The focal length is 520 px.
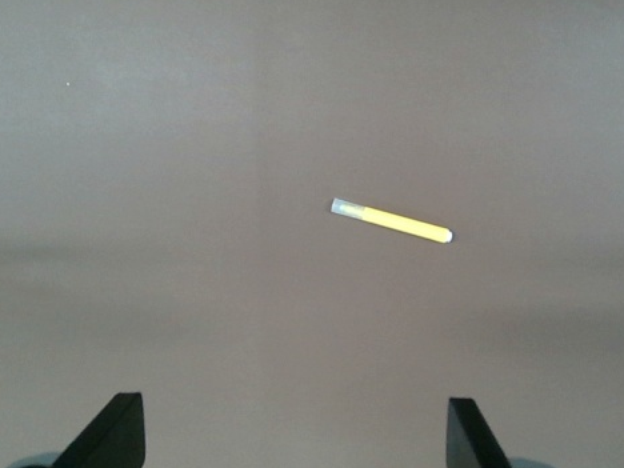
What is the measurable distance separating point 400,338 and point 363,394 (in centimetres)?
8.1

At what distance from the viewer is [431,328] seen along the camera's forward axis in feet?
1.870

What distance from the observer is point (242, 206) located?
22.70 inches

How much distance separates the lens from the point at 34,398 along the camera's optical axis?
66.4cm

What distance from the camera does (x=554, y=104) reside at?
50.7 cm

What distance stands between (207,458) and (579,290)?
47.8cm

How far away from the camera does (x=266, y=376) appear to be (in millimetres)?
611

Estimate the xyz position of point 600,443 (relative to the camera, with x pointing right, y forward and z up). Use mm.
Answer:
(324, 566, -235)

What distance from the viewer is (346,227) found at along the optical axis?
0.563 metres

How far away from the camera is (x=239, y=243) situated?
0.585 meters

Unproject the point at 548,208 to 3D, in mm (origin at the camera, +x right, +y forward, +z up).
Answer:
(247, 527, 27)

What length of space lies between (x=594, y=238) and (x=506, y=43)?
8.72 inches

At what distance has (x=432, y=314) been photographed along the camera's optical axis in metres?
0.567

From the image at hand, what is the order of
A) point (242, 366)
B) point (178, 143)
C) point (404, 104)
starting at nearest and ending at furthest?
point (404, 104) < point (178, 143) < point (242, 366)

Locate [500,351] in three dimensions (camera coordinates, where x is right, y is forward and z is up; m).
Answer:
(0.208, 0.563, -0.129)

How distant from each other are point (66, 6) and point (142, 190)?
0.215 meters

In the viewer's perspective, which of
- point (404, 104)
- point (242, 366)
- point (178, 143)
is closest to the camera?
point (404, 104)

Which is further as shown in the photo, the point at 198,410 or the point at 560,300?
the point at 198,410

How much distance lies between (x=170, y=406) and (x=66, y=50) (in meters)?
0.429

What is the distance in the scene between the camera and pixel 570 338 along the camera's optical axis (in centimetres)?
54.9

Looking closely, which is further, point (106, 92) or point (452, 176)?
point (106, 92)

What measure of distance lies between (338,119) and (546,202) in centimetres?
23.4

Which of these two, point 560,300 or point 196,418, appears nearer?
point 560,300
